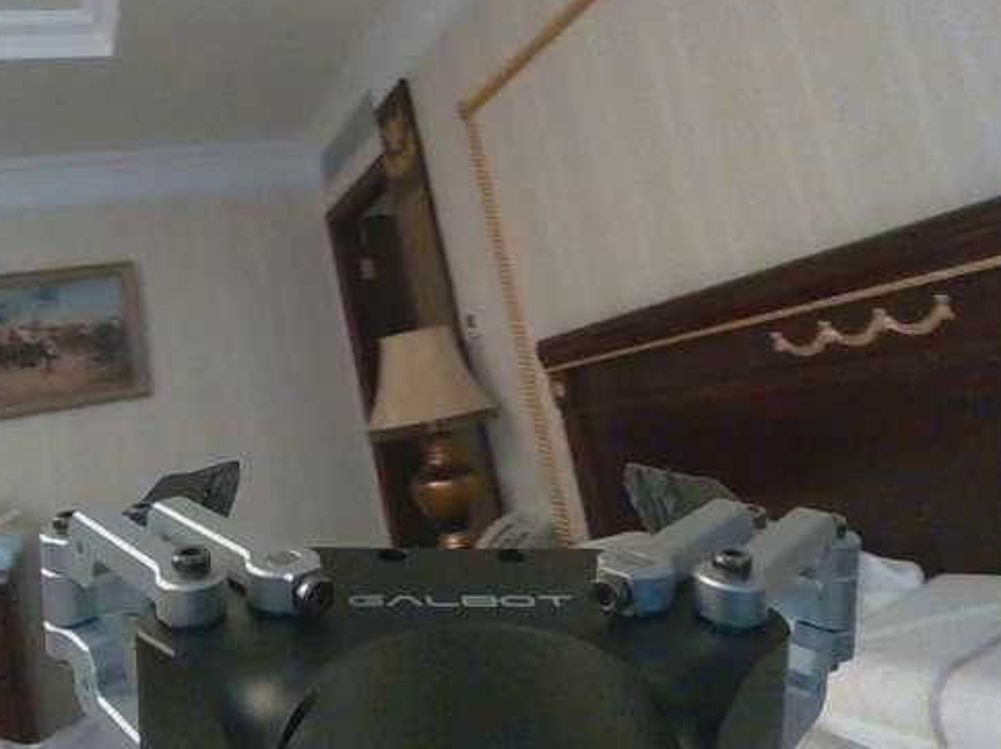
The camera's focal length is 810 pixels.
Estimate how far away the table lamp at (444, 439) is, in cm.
260.0
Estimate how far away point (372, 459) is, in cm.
387.6
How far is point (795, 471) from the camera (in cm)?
156.7
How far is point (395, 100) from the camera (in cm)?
305.7
